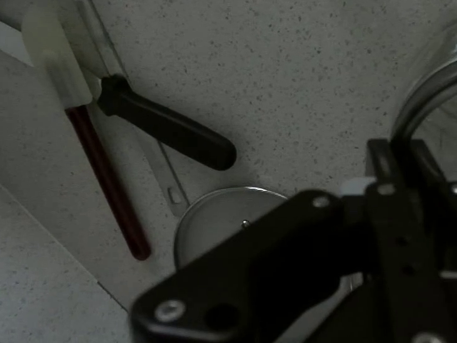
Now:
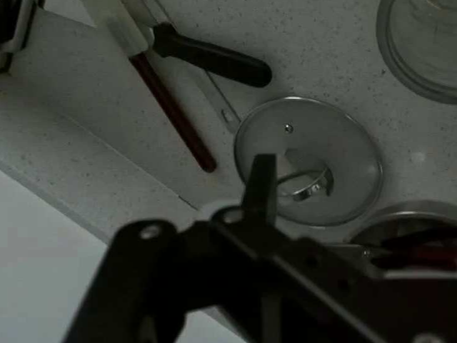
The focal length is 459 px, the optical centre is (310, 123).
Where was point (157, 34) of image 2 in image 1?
[106, 86]
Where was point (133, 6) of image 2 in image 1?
[83, 50]
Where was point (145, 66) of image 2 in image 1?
[84, 121]
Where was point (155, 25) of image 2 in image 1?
[105, 76]
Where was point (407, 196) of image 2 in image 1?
hidden
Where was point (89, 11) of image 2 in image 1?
[27, 47]
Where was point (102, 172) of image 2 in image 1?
[4, 241]
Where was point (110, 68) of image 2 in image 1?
[42, 117]
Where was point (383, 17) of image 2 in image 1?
[403, 129]
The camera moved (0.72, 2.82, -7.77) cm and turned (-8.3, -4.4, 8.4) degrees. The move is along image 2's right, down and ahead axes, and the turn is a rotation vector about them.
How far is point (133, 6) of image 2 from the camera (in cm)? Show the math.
Same point in image 1: (83, 50)
Lens distortion: small
Without the rotation = (83, 50) rotated by (8.3, 4.4, -8.4) degrees = (107, 16)
Shift in x = 107 - 133 = -26 px
Pixels from centre = 107 - 310 = -203 px
Depth = (focal length * move right - pixels from centre * move ahead) / shift = (459 * 0.72 - (-203) * (-7.77)) / (-26) = (330.48 - 1577.31) / (-26) = -1246.83 / (-26) = 48.0 cm
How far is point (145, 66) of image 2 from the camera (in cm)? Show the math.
Same point in image 1: (84, 121)
Lens distortion: small
Without the rotation = (84, 121) rotated by (8.3, 4.4, -8.4) degrees = (122, 85)
Shift in x = 122 - 145 = -23 px
Pixels from centre = 122 - 310 = -188 px
Depth = (focal length * move right - pixels from centre * move ahead) / shift = (459 * 0.72 - (-188) * (-7.77)) / (-23) = (330.48 - 1460.76) / (-23) = -1130.28 / (-23) = 49.1 cm
